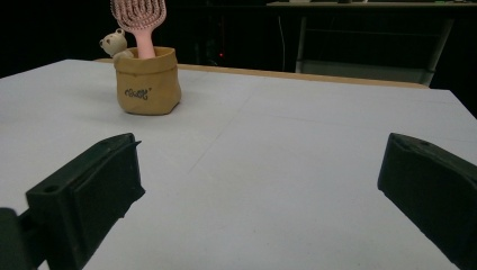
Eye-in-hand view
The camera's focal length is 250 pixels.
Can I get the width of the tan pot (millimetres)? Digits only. 76
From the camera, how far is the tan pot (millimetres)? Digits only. 306
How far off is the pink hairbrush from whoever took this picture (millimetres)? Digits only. 339
